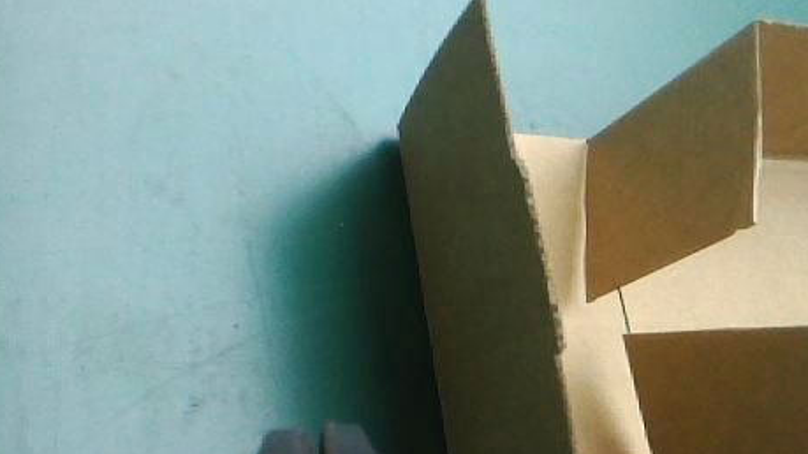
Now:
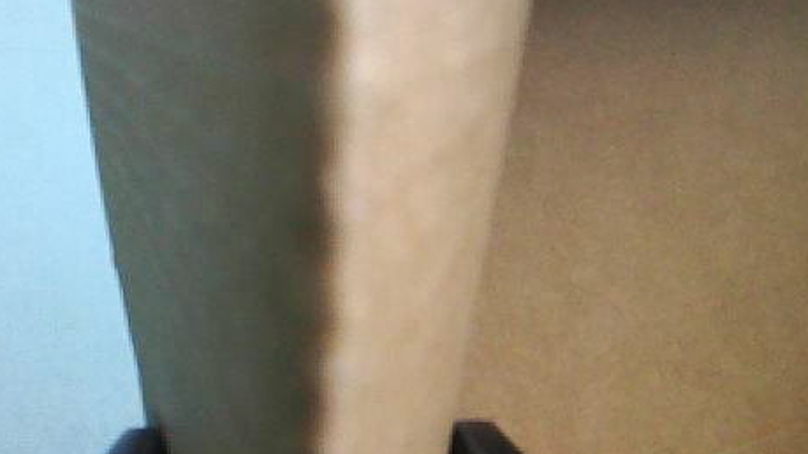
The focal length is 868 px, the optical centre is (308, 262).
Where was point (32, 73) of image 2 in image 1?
out of view
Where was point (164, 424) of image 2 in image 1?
on the gripper
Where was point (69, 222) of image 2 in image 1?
out of view
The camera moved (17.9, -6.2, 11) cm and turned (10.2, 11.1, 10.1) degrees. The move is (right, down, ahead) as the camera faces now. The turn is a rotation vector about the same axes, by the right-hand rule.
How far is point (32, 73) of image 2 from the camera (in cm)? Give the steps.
Match in image 1: out of view, so can't triangulate
Depth ≈ 46.7 cm
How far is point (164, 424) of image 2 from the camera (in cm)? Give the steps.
Match in image 1: it moves with the camera, so can't triangulate
Depth ≈ 11.0 cm
